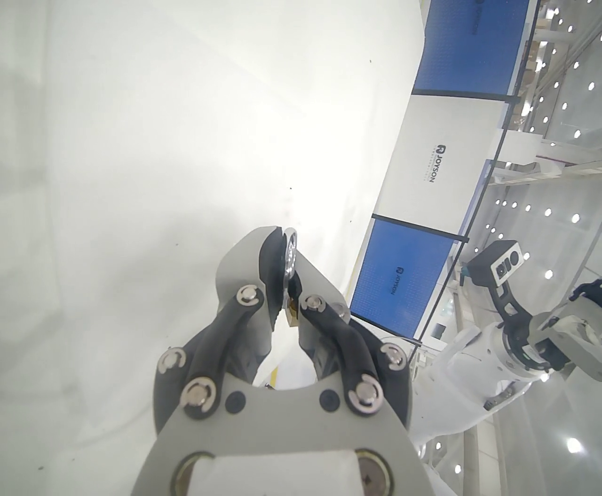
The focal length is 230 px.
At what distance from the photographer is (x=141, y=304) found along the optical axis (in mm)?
120

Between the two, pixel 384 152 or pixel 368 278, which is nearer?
pixel 384 152

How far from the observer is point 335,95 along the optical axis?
210 mm

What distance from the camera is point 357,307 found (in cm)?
354.2

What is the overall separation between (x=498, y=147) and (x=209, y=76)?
311.4 cm

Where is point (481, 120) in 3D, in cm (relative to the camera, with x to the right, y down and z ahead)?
(190.4, -128.9, 211.7)

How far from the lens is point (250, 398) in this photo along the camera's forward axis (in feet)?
0.210

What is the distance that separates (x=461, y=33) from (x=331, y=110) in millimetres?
3183

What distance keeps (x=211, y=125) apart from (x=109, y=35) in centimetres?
5.3

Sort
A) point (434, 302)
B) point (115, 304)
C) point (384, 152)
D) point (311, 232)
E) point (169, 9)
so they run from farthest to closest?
1. point (434, 302)
2. point (384, 152)
3. point (311, 232)
4. point (115, 304)
5. point (169, 9)

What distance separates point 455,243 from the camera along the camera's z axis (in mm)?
2570

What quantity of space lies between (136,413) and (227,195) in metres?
0.160

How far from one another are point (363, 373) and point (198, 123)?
131 mm

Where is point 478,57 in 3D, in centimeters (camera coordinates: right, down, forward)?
(184.0, -189.0, 199.7)

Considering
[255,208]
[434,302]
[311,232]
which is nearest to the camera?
[255,208]

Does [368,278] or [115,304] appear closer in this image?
[115,304]

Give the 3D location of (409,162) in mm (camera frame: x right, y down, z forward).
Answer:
(1372, -1003, 2577)

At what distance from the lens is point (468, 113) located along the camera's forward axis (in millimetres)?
2161

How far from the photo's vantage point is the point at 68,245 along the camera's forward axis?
0.084 metres

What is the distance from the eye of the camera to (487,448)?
330.8 centimetres

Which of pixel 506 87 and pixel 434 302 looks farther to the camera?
pixel 434 302

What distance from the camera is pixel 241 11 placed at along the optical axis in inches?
4.17
